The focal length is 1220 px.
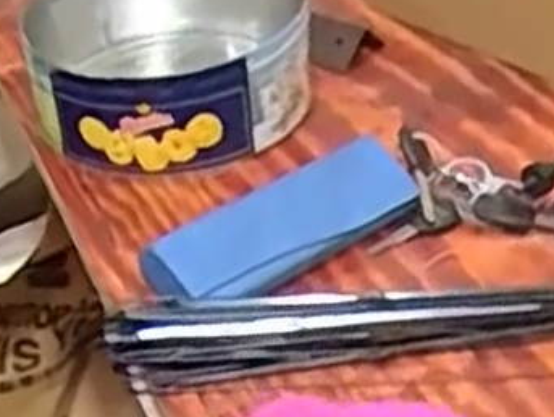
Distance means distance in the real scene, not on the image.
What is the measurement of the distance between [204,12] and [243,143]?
0.213 metres

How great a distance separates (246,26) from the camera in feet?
3.205

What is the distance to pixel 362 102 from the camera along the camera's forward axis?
2.909ft

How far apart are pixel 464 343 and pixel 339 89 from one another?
0.992 feet

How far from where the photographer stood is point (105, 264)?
2.423ft

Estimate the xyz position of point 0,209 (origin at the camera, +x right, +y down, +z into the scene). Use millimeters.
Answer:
(-276, 1, 1216)

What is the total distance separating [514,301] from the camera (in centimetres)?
65.3

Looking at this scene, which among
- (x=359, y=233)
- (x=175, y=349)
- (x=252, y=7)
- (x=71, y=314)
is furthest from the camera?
(x=71, y=314)

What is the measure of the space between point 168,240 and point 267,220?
0.189 feet

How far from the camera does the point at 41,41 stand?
3.097 feet

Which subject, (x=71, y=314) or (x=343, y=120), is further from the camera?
(x=71, y=314)

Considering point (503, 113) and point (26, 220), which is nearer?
point (503, 113)

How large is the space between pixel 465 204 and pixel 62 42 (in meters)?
0.367

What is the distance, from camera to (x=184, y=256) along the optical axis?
2.257 ft

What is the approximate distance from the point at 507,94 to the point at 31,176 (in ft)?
1.707

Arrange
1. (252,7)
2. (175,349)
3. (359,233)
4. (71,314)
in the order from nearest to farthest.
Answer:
1. (175,349)
2. (359,233)
3. (252,7)
4. (71,314)

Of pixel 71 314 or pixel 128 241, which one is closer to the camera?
pixel 128 241

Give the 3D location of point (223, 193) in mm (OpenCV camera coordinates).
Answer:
(-33, -10, 764)

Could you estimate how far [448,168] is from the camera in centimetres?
77.3

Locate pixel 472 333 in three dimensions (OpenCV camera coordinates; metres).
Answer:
(0.102, 0.066, 0.646)

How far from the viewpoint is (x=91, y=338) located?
1267 millimetres

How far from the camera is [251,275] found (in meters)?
0.681

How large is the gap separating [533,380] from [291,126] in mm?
289
